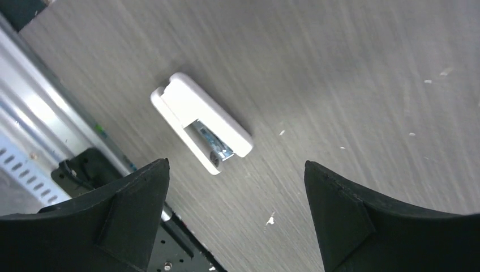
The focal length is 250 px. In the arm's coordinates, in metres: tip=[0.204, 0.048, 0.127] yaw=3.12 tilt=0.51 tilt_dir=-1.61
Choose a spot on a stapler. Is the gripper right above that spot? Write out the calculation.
Stapler: pixel (212, 134)
Spot straight below the gripper: (236, 114)
Offset right in the image ≈ -0.026 m
Offset up in the image ≈ -0.019 m
Image right, in the arm's axes = (cos(yaw), sin(yaw)) = (cos(3.12), sin(3.12)) = (-1.000, 0.022)
Image up, in the arm's axes = (-sin(yaw), cos(yaw)) = (-0.022, -1.000)
Move = offset right · image right + offset up · image up = -0.026 · (-1.000, 0.022) + (-0.019) · (-0.022, -1.000) = (0.026, 0.018) m
Target = tip + move = (0.204, 0.048) + (0.026, 0.018) = (0.230, 0.066) m
Distance to move = √(0.026² + 0.018²) = 0.032 m
Lined up (within 0.02 m)? 0.032 ≥ 0.02, so no
